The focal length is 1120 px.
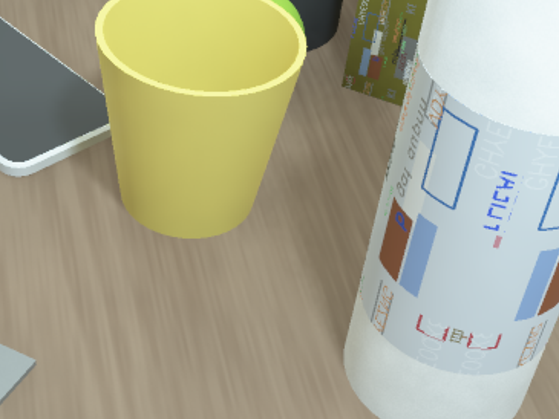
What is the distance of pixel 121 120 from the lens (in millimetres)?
456

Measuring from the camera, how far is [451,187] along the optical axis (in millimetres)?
352

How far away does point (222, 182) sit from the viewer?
46.9 cm

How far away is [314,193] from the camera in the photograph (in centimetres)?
52.7

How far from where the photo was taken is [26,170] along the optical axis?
508 mm

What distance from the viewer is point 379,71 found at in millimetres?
580

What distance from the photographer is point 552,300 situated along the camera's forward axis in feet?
1.264

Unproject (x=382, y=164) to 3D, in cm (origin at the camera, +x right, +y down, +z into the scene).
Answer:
(5.1, -2.2, 55.0)

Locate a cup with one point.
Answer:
[193, 135]

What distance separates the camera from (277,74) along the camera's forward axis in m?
0.487
